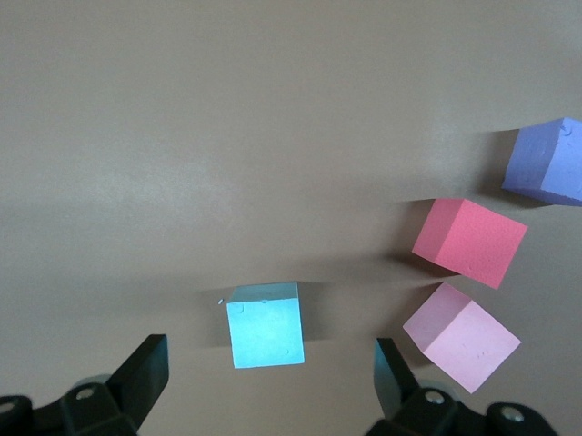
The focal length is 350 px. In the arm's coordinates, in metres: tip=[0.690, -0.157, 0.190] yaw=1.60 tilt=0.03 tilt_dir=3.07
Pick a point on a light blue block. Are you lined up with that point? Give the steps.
Light blue block: at (264, 311)
Where the gripper would land: (283, 272)
Error right in the image ≈ -0.016 m
Error up in the image ≈ -0.022 m
Image right, in the arm's axes = (cos(yaw), sin(yaw)) = (cos(1.60), sin(1.60)) = (-0.029, 1.000)
Image up, in the arm's axes = (-sin(yaw), cos(yaw)) = (-1.000, -0.029)
Move = error right × image right + error up × image up = -0.016 × (-0.029, 1.000) + (-0.022) × (-1.000, -0.029) = (0.022, -0.015) m
Goal = tip + move = (0.690, -0.157) + (0.022, -0.015) = (0.712, -0.172) m
Distance to move = √(0.022² + (-0.015)²) = 0.027 m
Lined up (within 0.02 m)? 0.027 ≥ 0.02, so no
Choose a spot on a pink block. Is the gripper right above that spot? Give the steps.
Pink block: at (469, 240)
Where the gripper would land: (283, 272)
Error right in the image ≈ 0.159 m
Error up in the image ≈ 0.035 m
Image right, in the arm's axes = (cos(yaw), sin(yaw)) = (cos(1.60), sin(1.60)) = (-0.029, 1.000)
Image up, in the arm's axes = (-sin(yaw), cos(yaw)) = (-1.000, -0.029)
Move = error right × image right + error up × image up = 0.159 × (-0.029, 1.000) + 0.035 × (-1.000, -0.029) = (-0.040, 0.158) m
Goal = tip + move = (0.690, -0.157) + (-0.040, 0.158) = (0.650, 0.001) m
Distance to move = √((-0.040)² + 0.158²) = 0.163 m
Lined up (within 0.02 m)? 0.163 ≥ 0.02, so no
